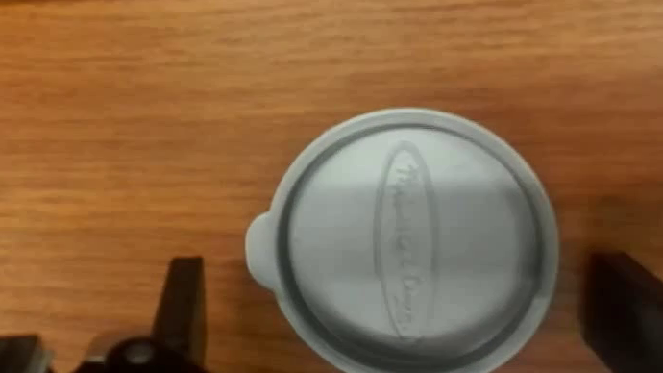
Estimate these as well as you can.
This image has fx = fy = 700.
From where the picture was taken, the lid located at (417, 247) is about 16.4 cm away.
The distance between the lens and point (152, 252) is 18.2 cm.
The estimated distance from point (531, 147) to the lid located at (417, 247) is 3.3 cm.
